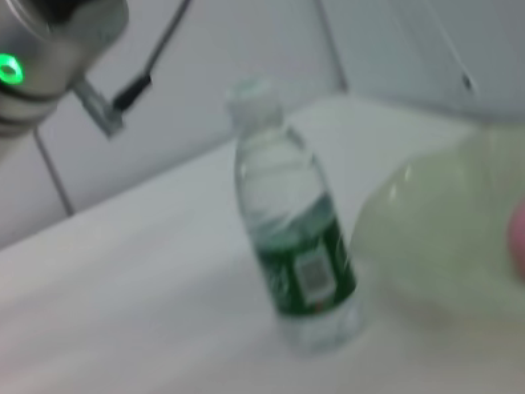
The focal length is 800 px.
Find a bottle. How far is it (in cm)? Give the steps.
Position in the image: (287, 210)
Opposite edges: (243, 82), (334, 346)
Apparent size = sqrt((334 - 243)^2 + (346 - 82)^2) = 279 px
Physical size ≈ 18.3 cm
Distance = focal length * physical size / apparent size = 800 * 18.3 / 279 = 52.5 cm
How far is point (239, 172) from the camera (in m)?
0.510
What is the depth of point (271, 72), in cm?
97.6
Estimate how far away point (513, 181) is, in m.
0.613
